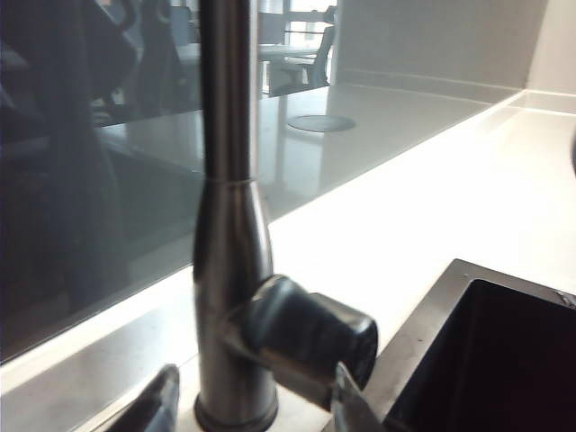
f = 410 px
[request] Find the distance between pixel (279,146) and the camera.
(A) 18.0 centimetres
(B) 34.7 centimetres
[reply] (B)
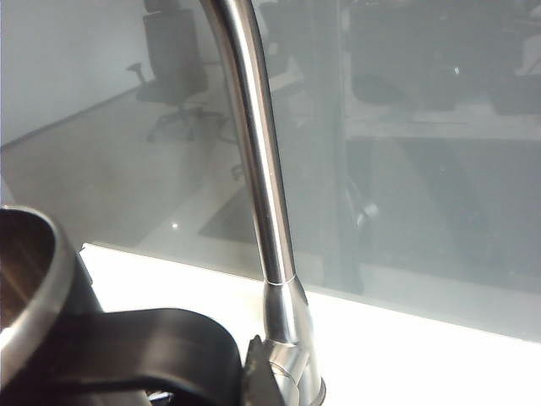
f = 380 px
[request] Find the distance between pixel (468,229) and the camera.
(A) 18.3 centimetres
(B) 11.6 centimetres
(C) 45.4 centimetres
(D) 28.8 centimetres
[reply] (D)
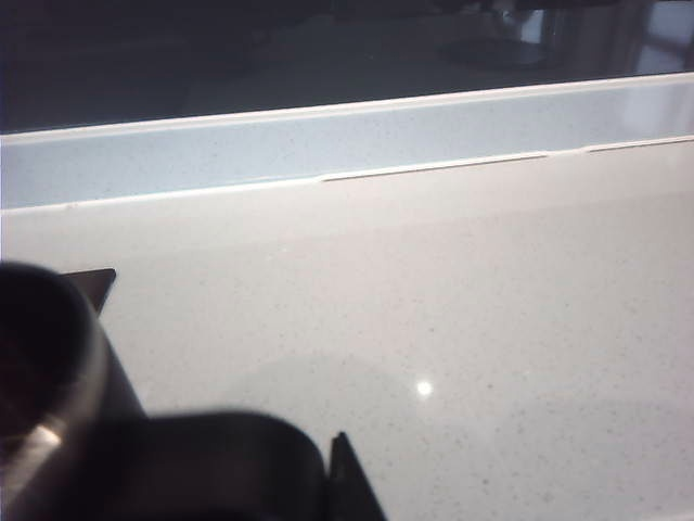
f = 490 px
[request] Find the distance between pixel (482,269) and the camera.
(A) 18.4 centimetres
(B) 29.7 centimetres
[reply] (B)
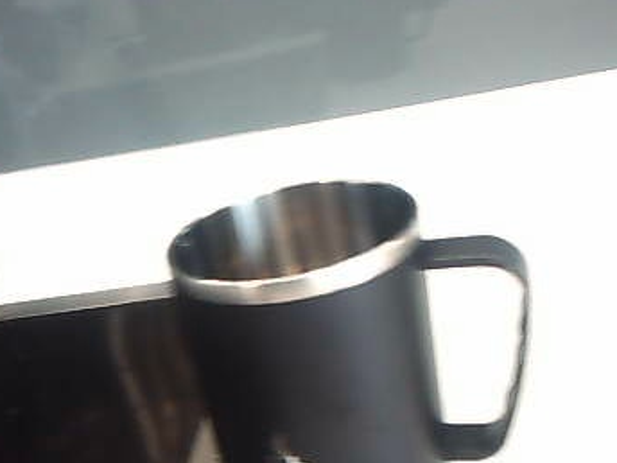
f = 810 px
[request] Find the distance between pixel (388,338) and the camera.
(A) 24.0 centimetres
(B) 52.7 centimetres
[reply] (A)
